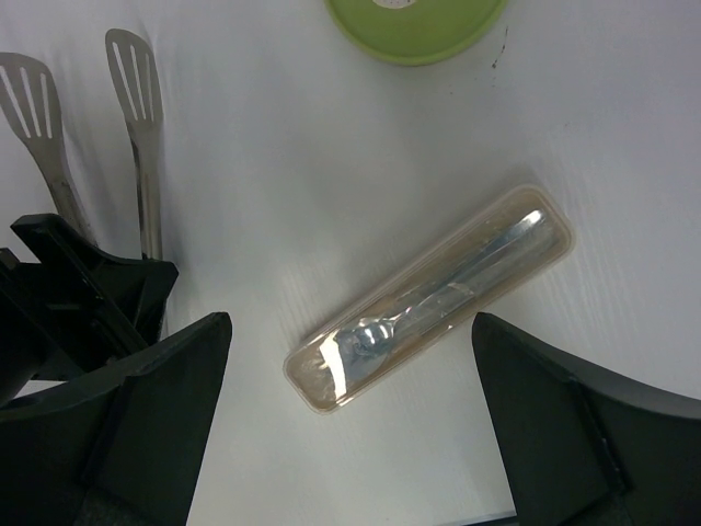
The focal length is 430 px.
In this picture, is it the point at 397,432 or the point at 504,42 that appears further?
the point at 397,432

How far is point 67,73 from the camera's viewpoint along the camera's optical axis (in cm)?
30.6

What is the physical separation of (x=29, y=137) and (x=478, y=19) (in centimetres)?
33.0

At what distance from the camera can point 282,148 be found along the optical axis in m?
0.29

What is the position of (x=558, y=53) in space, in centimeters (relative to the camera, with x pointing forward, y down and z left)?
(24.6, -12.4, -11.8)

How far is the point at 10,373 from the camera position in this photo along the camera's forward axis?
7.84 inches

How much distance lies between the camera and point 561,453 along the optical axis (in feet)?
0.29

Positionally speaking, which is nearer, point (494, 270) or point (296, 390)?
point (494, 270)

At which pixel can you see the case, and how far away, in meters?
(433, 301), 0.275 meters

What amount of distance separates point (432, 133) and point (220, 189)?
0.489ft

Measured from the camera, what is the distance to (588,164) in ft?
0.83

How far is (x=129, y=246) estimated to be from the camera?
1.061ft

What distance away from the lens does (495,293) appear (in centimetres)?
26.8

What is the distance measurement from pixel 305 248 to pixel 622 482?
24.7cm

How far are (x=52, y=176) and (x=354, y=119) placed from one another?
0.782ft

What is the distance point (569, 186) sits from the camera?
0.26m

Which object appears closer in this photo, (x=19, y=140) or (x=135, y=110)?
(x=135, y=110)

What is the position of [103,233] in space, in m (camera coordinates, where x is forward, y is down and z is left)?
(0.326, -0.026, 0.193)
